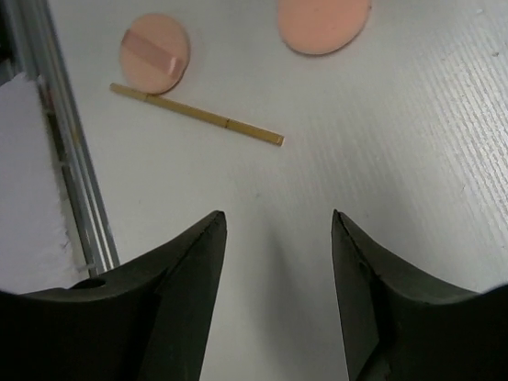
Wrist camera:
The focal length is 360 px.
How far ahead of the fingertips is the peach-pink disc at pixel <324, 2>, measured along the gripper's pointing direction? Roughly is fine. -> 14 centimeters
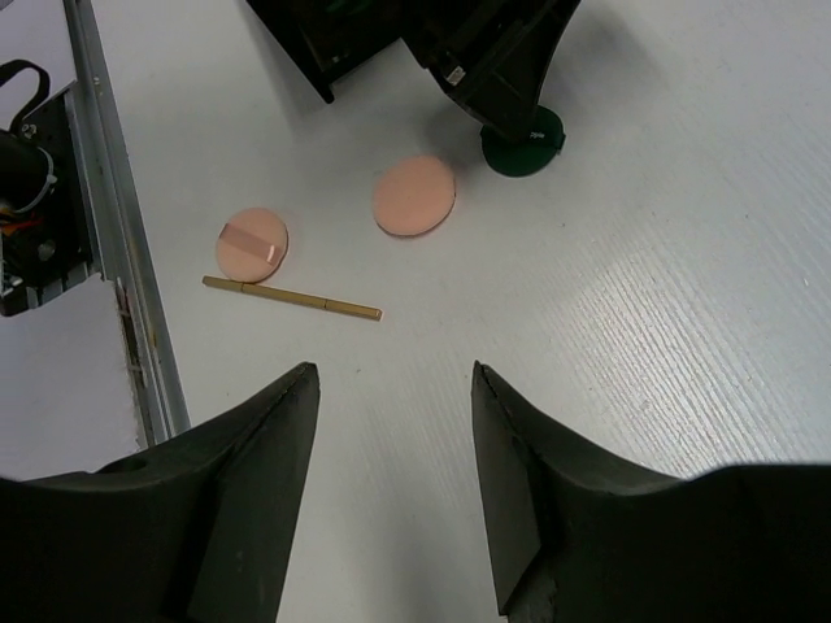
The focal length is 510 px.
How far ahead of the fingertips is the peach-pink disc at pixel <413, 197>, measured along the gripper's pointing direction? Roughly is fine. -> 20 centimeters
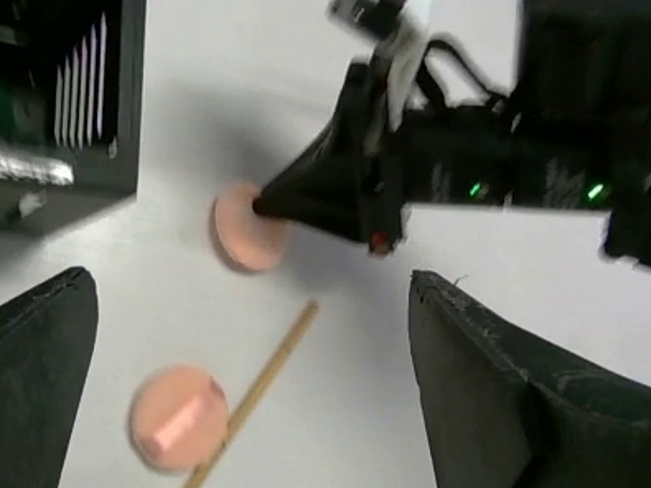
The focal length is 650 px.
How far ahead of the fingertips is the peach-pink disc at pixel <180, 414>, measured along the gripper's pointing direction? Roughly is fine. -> 6 centimeters
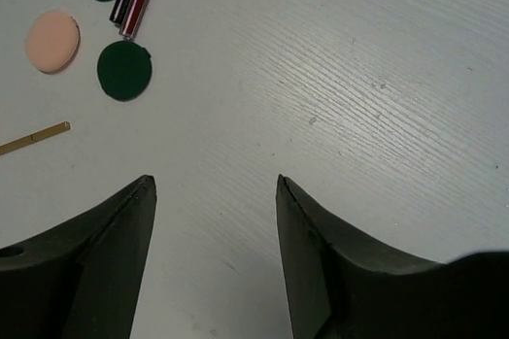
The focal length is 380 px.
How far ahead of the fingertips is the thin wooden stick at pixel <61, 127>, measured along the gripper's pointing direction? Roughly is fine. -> 15 centimeters
